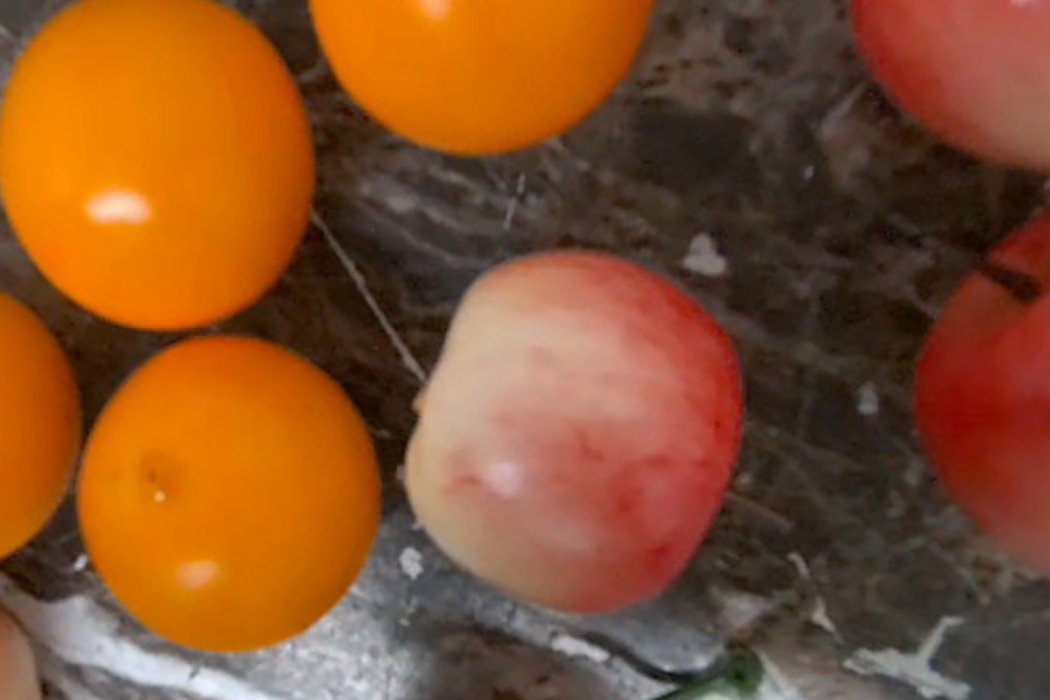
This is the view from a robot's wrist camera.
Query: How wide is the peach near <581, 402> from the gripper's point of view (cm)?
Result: roughly 3 centimetres
